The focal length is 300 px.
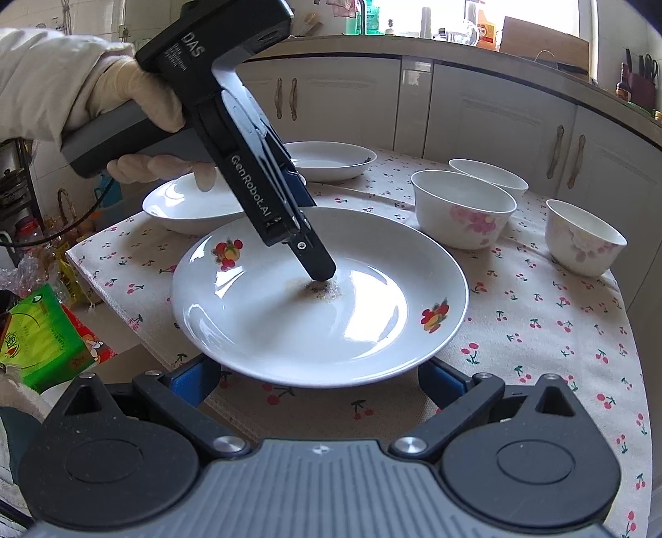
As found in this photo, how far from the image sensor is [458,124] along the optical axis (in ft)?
2.132

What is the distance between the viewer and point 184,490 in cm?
4.1

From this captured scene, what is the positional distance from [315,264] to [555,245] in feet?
0.855

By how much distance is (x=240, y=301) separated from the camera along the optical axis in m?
0.173

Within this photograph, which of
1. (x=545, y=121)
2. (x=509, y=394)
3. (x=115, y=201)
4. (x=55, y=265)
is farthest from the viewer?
(x=115, y=201)

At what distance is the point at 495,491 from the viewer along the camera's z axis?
39 millimetres

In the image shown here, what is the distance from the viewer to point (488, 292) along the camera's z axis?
221mm

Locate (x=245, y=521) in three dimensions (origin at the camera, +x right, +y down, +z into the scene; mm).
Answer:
(-12, 37, 37)

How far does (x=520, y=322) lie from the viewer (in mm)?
192

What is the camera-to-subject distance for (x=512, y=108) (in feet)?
1.798

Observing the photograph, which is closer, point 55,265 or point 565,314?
point 565,314

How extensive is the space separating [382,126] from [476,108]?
0.267m

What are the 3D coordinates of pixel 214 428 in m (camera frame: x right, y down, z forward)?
(-0.024, 0.033, 0.062)

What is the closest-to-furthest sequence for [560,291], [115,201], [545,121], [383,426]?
[383,426], [560,291], [545,121], [115,201]

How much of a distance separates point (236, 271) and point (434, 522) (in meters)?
0.175

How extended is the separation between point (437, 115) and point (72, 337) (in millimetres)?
963

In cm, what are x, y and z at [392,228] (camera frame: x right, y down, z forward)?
(4.9, -3.8, 20.8)

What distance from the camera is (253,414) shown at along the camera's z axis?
5.36 inches

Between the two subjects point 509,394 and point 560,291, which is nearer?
point 509,394

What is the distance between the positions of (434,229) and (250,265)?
16.8 centimetres

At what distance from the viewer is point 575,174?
1.715ft

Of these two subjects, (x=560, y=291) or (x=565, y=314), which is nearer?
(x=565, y=314)

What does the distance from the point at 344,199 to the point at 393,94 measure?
544 mm
